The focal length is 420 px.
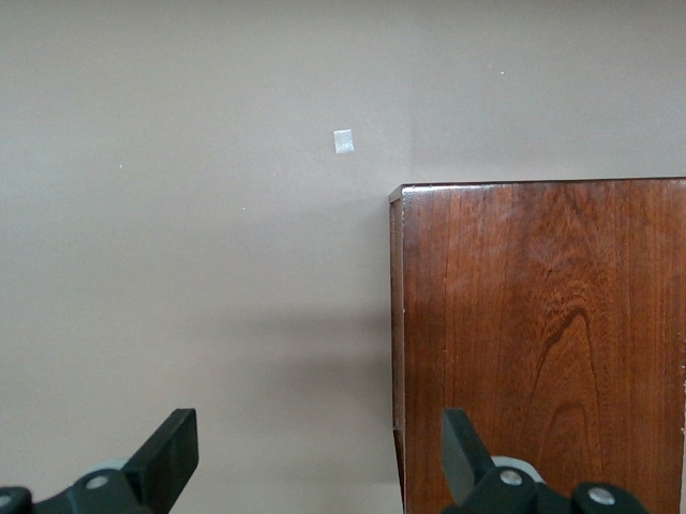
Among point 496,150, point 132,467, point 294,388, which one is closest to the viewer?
point 132,467

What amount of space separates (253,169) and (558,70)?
0.430m

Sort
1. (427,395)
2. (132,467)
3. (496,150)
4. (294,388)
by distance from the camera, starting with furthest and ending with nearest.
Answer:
(294,388), (496,150), (427,395), (132,467)

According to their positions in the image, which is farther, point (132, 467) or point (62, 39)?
point (62, 39)

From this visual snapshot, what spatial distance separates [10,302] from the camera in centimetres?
60.3

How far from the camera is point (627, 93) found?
548 mm

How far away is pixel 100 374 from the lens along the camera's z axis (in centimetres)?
61.0

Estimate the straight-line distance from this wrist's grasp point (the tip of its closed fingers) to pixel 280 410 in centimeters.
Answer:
47.7

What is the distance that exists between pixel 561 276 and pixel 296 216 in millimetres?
342

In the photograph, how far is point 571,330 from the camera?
0.371m

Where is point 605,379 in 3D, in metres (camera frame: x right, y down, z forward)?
(0.236, 0.108, 0.375)

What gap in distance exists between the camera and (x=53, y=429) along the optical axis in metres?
0.621

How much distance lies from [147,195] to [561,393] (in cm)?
55.9

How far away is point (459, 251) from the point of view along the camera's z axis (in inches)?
14.42

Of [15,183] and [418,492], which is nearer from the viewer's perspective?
[418,492]

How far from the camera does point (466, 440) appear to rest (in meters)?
0.122

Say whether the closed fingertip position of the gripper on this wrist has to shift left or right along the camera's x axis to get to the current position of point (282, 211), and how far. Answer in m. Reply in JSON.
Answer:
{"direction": "left", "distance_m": 0.078}

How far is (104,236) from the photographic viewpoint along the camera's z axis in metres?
0.587

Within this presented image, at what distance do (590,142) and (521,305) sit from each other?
0.324 metres

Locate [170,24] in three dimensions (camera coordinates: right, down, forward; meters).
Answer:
(-0.236, -0.320, 0.554)

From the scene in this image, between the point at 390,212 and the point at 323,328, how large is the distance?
0.617 ft

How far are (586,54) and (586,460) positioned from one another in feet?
1.629

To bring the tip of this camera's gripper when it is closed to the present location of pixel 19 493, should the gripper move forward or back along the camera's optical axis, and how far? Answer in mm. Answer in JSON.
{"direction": "back", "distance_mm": 66}

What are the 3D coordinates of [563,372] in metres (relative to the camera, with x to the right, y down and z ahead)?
(0.197, 0.101, 0.375)

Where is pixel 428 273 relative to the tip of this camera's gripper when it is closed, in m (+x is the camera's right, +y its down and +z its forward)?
(0.083, -0.052, 0.205)

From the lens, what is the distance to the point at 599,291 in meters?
0.366
